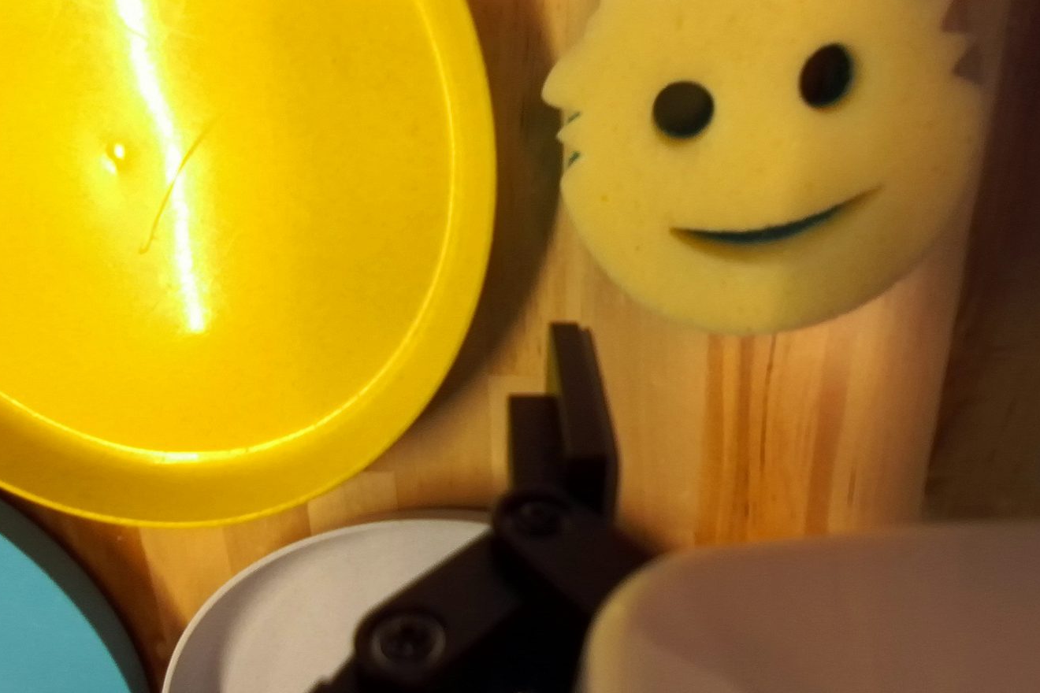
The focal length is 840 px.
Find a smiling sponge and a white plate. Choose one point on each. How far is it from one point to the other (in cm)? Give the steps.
Smiling sponge: pixel (769, 104), depth ≈ 19.7 cm
White plate: pixel (265, 642), depth ≈ 33.5 cm
Gap across the image ≈ 23.1 cm
Depth gap = 33.5 - 19.7 = 13.8 cm
Straight-line distance = √(gap across the image² + depth gap²) = √(23.1² + 13.8²) = 26.9 cm
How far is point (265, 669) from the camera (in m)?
0.341
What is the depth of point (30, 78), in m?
0.259
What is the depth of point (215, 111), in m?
0.255
